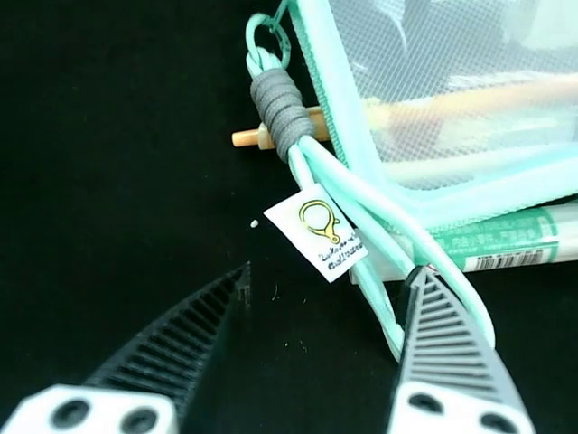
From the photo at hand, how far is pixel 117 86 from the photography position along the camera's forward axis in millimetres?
206

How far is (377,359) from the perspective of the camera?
18.0 centimetres

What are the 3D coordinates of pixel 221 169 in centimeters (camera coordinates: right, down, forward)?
(-3.3, -2.4, 19.7)

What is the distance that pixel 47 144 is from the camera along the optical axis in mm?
201

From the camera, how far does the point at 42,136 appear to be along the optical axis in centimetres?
20.2

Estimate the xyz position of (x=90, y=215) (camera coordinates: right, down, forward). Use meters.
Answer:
(-0.094, -0.001, 0.195)

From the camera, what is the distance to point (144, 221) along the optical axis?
0.19 m

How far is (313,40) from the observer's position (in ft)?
0.53

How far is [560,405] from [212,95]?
0.21m

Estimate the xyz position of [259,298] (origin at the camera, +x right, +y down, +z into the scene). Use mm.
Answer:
(-13, 37, 186)

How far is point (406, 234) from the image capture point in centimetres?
14.4

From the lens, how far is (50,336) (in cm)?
18.6

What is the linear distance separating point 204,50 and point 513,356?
20.3cm

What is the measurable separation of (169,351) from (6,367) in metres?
0.14

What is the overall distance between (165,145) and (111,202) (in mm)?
38

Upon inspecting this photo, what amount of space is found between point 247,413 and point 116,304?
7.7 cm

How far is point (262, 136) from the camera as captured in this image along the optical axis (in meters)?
0.19

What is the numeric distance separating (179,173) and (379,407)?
0.459 ft

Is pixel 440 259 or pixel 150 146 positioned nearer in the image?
pixel 440 259
